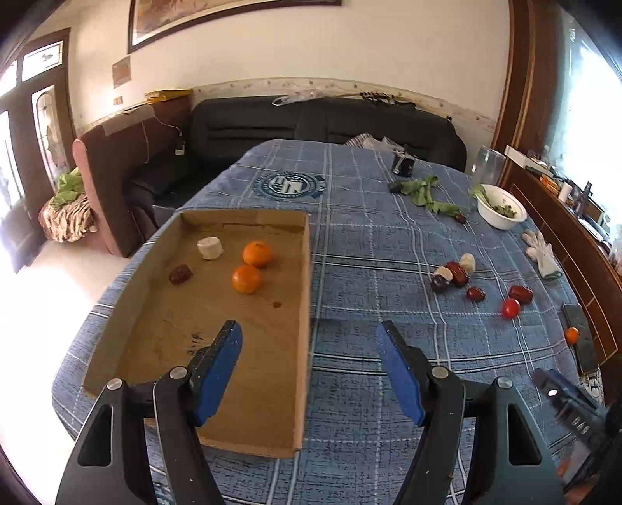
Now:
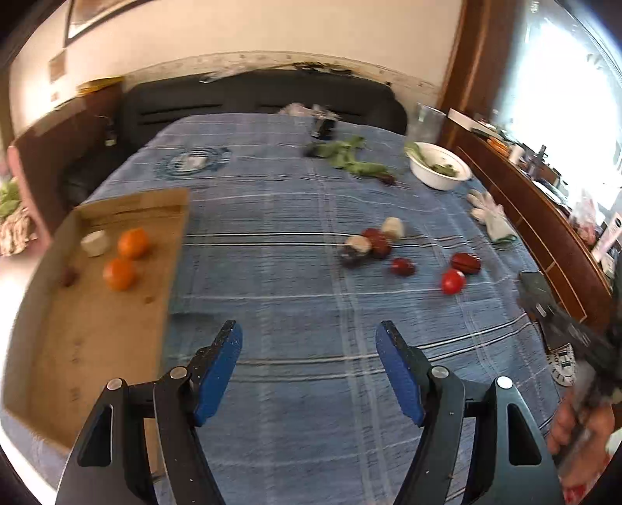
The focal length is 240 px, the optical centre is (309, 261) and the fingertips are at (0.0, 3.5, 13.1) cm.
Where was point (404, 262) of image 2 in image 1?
[476, 291]
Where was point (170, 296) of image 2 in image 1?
[308, 304]
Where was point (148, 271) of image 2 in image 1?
[272, 280]
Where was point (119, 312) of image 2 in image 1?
[246, 313]
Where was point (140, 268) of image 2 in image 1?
[265, 276]
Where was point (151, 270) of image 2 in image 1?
[275, 280]
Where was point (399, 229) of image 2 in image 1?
[473, 263]
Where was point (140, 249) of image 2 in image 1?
[266, 260]
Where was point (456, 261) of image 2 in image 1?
[514, 292]
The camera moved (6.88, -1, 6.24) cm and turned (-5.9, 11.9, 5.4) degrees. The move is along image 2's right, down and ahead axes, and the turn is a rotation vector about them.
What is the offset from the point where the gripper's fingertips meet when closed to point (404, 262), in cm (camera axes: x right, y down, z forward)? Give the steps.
Match in image 1: (476, 291)
Lens distortion: too large to triangulate
Depth by eye ≈ 26.2 cm
Right of the camera ≈ 11.0 cm
Down from the camera ≈ 0.2 cm
From the fingertips = (right, down, depth) - fingertips = (11.0, 0.2, 26.2) - (0.0, 3.5, 13.1) = (11.0, -3.3, 13.1) cm
Would closing now pinch that exact spot? no
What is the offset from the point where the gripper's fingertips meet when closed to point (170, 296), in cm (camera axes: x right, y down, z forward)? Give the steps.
Match in image 1: (308, 304)
Lens distortion: too large to triangulate
Depth by eye ≈ 20.6 cm
Right of the camera ≈ -13.7 cm
Down from the camera ≈ 3.5 cm
From the fingertips = (right, down, depth) - fingertips = (-13.7, 3.5, 20.6) - (0.0, 3.5, 13.1) = (-13.7, 0.0, 7.5) cm
Would closing now pinch that exact spot? no
